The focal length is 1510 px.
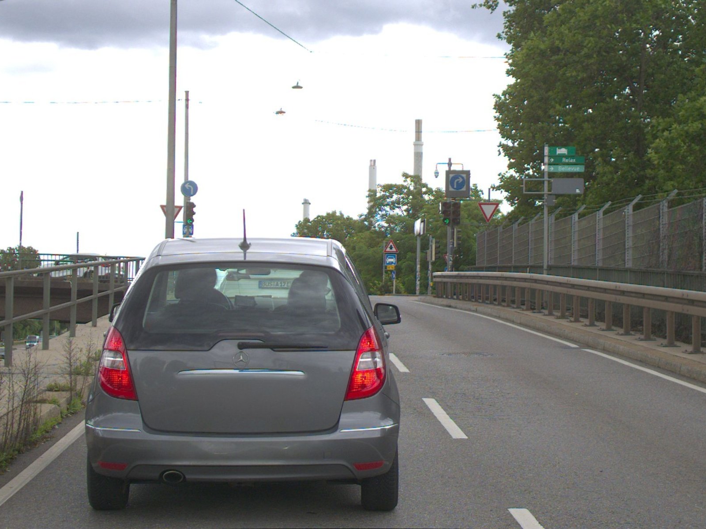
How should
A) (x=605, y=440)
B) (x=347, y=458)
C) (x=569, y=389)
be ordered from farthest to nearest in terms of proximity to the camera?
(x=569, y=389) > (x=605, y=440) > (x=347, y=458)

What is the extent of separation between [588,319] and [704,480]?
17688 mm

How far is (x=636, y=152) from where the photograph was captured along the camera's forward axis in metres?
38.5

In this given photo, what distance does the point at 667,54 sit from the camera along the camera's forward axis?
120 ft

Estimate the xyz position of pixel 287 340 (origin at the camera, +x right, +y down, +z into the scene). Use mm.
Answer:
(-358, 412, 8274)

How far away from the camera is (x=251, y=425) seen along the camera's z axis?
7.87 meters

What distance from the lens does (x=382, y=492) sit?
26.7 ft

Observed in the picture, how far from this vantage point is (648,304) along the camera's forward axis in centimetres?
2252

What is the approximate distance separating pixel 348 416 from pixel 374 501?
0.79 metres

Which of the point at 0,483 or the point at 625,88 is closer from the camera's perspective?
the point at 0,483

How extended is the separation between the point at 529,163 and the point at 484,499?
3306cm

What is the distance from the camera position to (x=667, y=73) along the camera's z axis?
125 feet

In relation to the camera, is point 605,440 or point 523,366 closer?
point 605,440

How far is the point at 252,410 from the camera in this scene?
7.91 metres

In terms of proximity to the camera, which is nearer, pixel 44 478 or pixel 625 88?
pixel 44 478

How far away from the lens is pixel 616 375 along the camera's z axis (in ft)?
58.4

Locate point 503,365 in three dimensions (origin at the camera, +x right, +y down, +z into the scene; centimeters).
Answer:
(190, 127, 1907)

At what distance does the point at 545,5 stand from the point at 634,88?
23.2 ft

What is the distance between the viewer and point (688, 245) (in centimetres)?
2420

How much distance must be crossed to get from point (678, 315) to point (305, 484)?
1685 centimetres

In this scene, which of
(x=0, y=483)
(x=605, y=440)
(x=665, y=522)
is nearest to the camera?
(x=665, y=522)

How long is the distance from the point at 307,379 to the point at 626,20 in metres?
30.1

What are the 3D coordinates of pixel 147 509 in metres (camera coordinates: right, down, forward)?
(-1.09, 1.29, 8.03)
